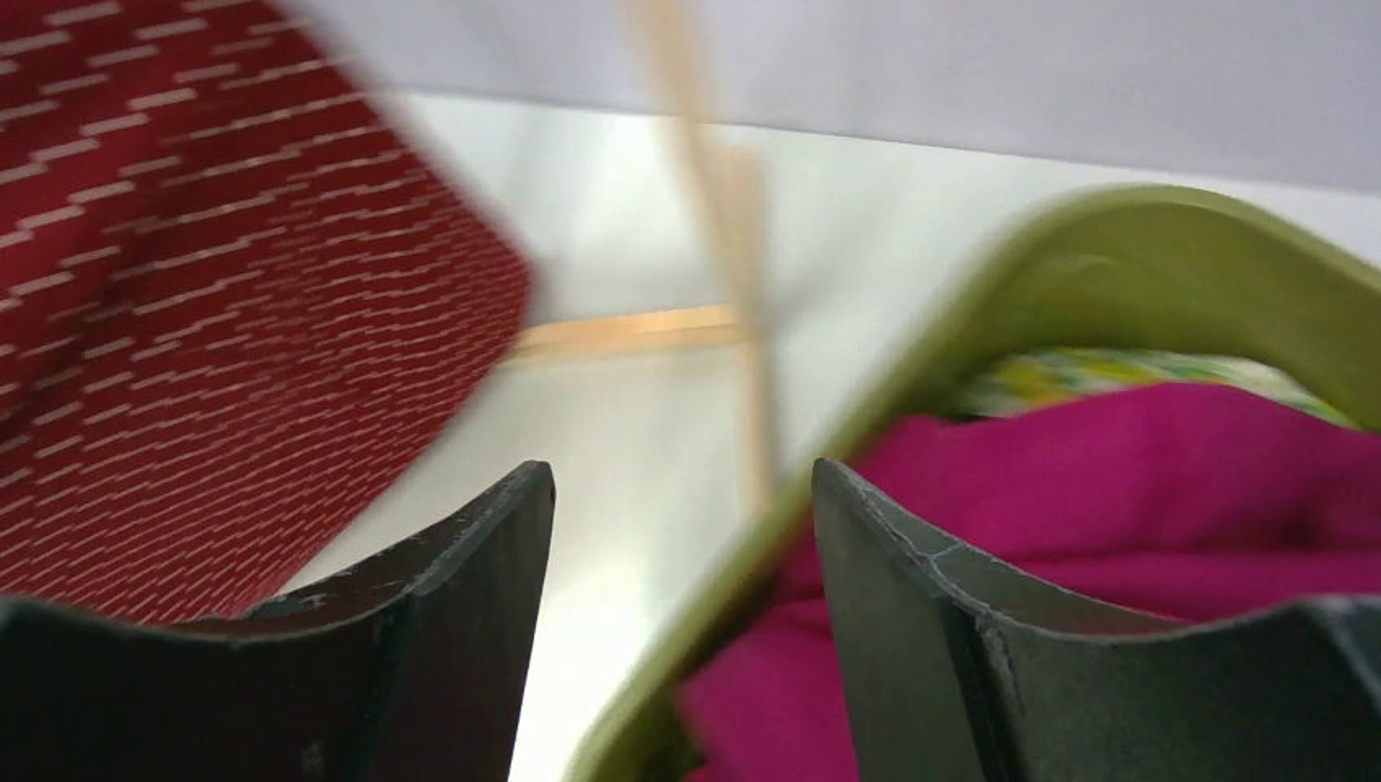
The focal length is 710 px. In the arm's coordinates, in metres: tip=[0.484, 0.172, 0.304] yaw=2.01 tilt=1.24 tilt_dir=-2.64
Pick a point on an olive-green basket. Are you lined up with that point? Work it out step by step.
Olive-green basket: pixel (1148, 267)
Where the gripper would land, going straight down: (744, 550)
Gap right in the image: about 0.177 m
Gap up in the image: about 0.120 m
Image right, in the arm's axes = (cos(yaw), sin(yaw)) = (cos(2.01), sin(2.01)) = (-0.425, 0.905)
Image up, in the arm's axes = (-sin(yaw), cos(yaw)) = (-0.905, -0.425)
Move = gap right * image right + gap up * image up = 0.177 * (-0.425, 0.905) + 0.120 * (-0.905, -0.425) = (-0.184, 0.109) m
New position = tip + move = (0.484, 0.172) + (-0.184, 0.109) = (0.300, 0.281) m
Distance to move = sqrt((-0.184)^2 + 0.109^2) = 0.214 m
Lined up (within 0.02 m)? 0.214 >= 0.02, so no
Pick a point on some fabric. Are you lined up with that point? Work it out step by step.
Fabric: pixel (266, 294)
Where the gripper would land, going straight down: (744, 550)
Gap right in the image: about -0.183 m
Gap up in the image: about 0.097 m
Image right, in the arm's axes = (cos(yaw), sin(yaw)) = (cos(2.01), sin(2.01)) = (-0.425, 0.905)
Image up, in the arm's axes = (-sin(yaw), cos(yaw)) = (-0.905, -0.425)
Move = gap right * image right + gap up * image up = -0.183 * (-0.425, 0.905) + 0.097 * (-0.905, -0.425) = (-0.010, -0.207) m
New position = tip + move = (0.484, 0.172) + (-0.010, -0.207) = (0.474, -0.035) m
Distance to move = sqrt((-0.010)^2 + (-0.207)^2) = 0.207 m
Lined up (within 0.02 m)? 0.207 >= 0.02, so no
